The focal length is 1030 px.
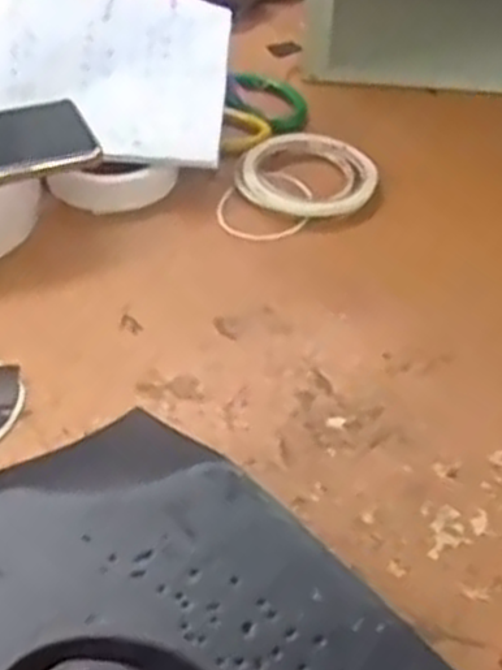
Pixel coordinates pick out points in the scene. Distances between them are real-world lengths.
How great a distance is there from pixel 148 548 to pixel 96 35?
0.399 meters

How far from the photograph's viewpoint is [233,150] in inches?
30.07

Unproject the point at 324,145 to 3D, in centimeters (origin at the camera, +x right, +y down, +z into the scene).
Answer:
(5.3, -13.9, 74.9)

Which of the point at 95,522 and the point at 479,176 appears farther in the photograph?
the point at 479,176

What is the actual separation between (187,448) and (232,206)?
22.2cm

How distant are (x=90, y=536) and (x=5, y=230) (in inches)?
9.54

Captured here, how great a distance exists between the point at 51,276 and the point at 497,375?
0.280 metres

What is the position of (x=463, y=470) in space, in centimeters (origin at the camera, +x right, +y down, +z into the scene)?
(11.2, 7.1, 54.9)

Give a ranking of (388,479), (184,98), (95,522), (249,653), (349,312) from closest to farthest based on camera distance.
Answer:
(249,653)
(95,522)
(388,479)
(349,312)
(184,98)

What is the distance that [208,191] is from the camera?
0.717 m

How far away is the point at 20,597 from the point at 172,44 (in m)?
0.411

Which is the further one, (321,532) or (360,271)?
(360,271)

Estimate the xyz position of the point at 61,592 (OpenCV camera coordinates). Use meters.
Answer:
(-0.084, 0.114, 0.465)

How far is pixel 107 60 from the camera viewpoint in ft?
2.374

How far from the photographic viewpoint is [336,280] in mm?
650

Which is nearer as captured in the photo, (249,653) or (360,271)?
(249,653)

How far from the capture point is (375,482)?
544 mm

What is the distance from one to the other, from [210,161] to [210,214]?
3.6cm

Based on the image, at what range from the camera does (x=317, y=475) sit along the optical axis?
546 millimetres

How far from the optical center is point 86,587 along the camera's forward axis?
467 millimetres

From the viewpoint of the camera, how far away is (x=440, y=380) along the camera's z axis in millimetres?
601

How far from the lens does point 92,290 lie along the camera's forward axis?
0.644 metres

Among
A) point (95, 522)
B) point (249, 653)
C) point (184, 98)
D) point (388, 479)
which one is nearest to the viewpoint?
point (249, 653)
